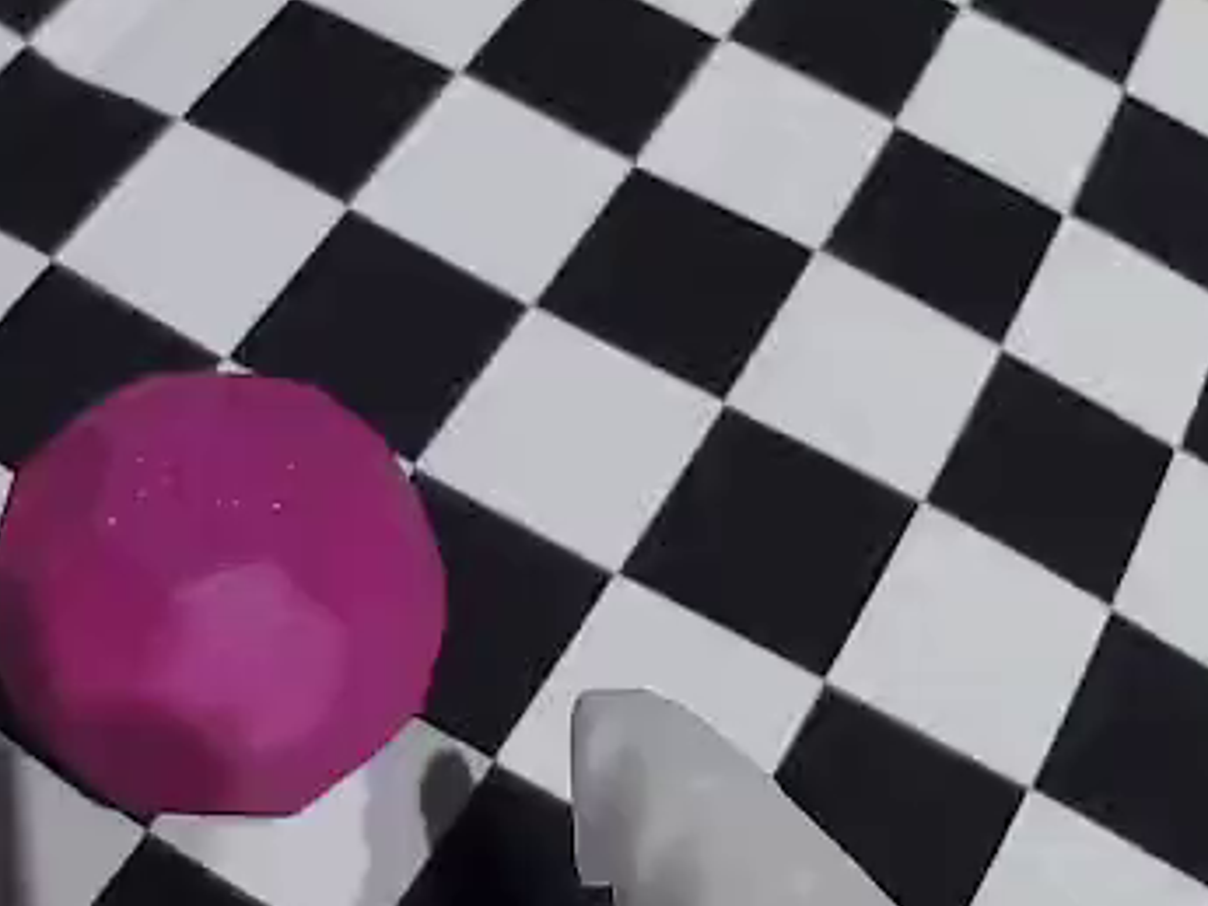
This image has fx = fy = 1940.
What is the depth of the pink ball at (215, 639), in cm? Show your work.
True size ≈ 3.1 cm
Edges: (215, 376), (215, 809)
Size in the image = 809 - 376 = 433 px
Depth = focal length · true size / size in the image = 1940 · 3.1 / 433 = 13.9 cm
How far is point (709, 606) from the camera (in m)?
0.16
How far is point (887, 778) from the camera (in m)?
0.15
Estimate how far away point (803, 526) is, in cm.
16.5
